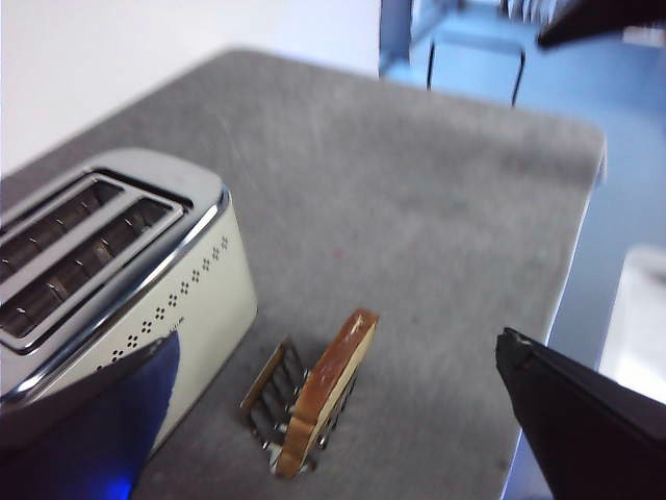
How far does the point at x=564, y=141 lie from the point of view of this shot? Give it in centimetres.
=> The camera is 73.4 centimeters from the point at x=564, y=141.
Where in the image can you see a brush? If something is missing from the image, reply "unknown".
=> unknown
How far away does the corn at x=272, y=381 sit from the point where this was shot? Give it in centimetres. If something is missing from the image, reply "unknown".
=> unknown
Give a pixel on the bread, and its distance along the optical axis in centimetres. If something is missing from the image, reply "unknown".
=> x=331, y=380, 30.7 centimeters
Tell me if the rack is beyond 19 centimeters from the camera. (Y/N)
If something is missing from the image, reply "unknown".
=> Y
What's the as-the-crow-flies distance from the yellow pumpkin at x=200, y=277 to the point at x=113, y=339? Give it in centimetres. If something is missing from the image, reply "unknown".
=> unknown
